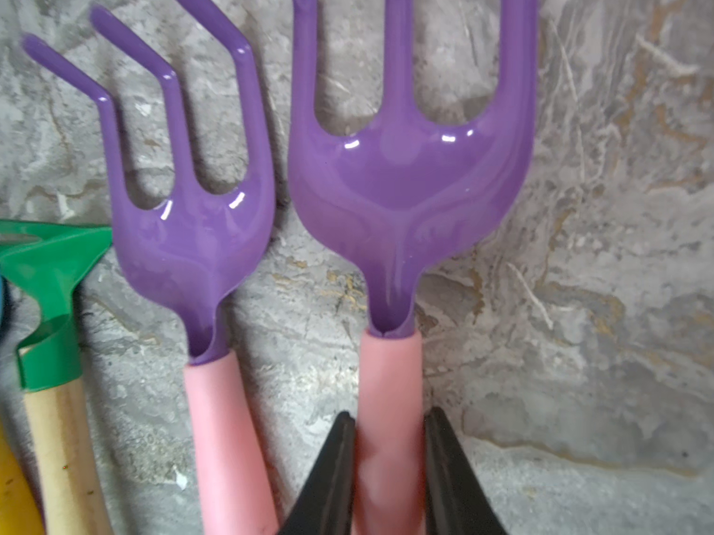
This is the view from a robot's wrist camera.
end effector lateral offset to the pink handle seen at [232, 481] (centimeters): 6 to the left
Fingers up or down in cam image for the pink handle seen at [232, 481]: down
